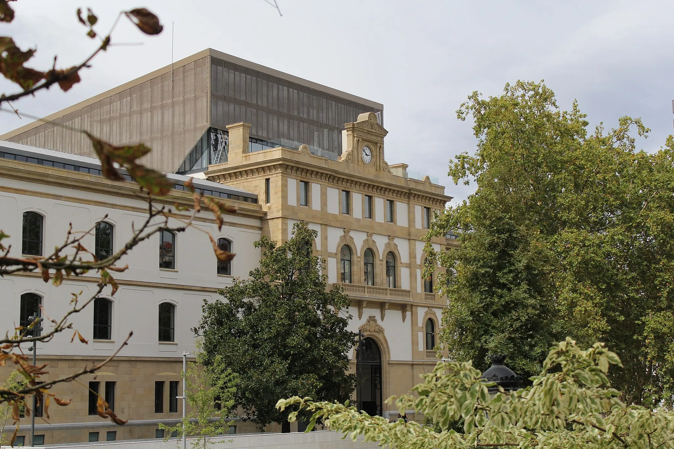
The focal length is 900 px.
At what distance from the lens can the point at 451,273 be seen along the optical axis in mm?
39531

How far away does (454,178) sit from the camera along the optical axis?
43.8m

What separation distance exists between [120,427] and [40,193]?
12638 millimetres

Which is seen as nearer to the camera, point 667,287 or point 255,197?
point 667,287

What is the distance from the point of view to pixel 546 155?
41.8m

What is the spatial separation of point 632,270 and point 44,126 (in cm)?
5482

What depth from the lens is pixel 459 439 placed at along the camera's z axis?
457 inches

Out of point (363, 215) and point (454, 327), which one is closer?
point (454, 327)

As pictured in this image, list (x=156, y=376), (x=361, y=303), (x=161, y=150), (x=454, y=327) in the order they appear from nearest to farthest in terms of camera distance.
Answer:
1. (x=454, y=327)
2. (x=156, y=376)
3. (x=361, y=303)
4. (x=161, y=150)

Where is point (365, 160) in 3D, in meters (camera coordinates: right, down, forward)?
(1.77, -4.02, 56.50)

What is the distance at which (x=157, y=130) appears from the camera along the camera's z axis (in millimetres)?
66000

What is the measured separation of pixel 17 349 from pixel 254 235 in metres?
15.0

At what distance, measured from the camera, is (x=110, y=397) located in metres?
42.5

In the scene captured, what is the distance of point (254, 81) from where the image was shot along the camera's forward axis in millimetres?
67750

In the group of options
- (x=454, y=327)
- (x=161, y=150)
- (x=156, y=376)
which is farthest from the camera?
(x=161, y=150)

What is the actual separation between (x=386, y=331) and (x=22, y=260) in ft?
171

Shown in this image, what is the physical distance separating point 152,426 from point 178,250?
8990mm

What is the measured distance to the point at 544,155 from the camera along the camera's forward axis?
137 feet

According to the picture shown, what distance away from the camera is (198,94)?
64188 millimetres

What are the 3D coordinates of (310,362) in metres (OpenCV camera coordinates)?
(-1.25, 6.43, 41.84)

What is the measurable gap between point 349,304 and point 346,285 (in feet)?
23.6

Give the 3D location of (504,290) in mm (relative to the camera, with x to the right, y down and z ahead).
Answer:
(6231, 2463, 33406)

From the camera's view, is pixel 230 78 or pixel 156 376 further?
pixel 230 78
